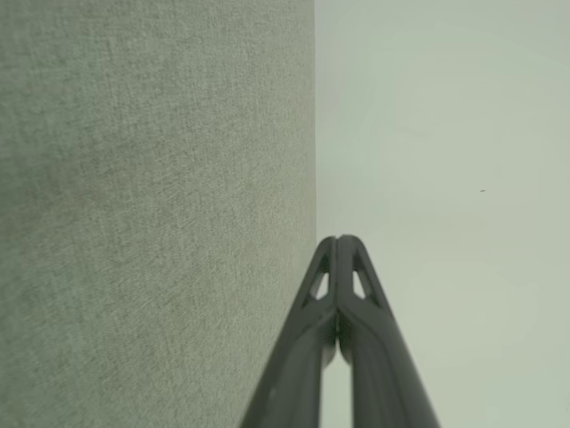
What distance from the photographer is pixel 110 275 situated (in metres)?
0.131

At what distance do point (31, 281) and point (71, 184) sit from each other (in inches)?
1.09

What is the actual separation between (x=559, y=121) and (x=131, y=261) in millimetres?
500

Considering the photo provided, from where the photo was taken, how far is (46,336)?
0.110m

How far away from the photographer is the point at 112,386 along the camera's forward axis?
0.437 ft

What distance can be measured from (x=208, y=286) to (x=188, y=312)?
0.055ft

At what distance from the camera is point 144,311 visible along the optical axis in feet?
0.478

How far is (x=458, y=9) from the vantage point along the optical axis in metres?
0.452

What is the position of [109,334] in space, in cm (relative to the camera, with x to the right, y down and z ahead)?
(-5.7, 4.0, 13.1)

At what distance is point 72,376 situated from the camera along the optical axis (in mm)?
119

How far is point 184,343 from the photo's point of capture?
6.63 inches

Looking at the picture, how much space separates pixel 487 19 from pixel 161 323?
1.602 feet

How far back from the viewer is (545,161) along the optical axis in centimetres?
45.0

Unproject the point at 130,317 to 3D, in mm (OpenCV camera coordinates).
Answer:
(-54, 36, 139)

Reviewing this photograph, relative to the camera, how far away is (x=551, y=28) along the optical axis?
42.4 centimetres

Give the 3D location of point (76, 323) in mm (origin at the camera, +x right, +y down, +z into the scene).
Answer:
(-62, 33, 119)
